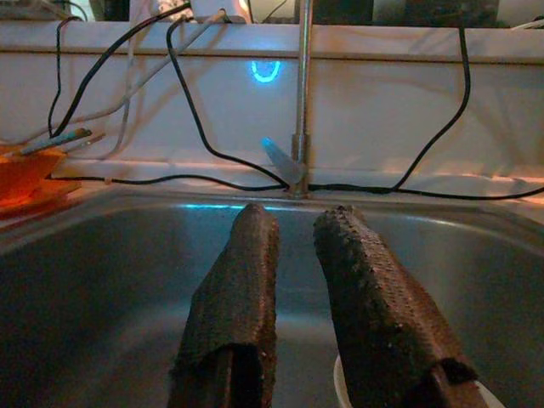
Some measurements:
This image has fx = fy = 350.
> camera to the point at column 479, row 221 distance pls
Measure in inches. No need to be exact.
16 in.
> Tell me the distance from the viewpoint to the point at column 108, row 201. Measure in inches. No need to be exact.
17 in.
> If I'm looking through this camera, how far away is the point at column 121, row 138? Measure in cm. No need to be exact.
53 cm.
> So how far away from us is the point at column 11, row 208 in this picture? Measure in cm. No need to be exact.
36 cm.
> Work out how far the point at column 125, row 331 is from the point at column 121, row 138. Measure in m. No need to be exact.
0.29 m.
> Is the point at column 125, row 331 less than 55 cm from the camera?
Yes.
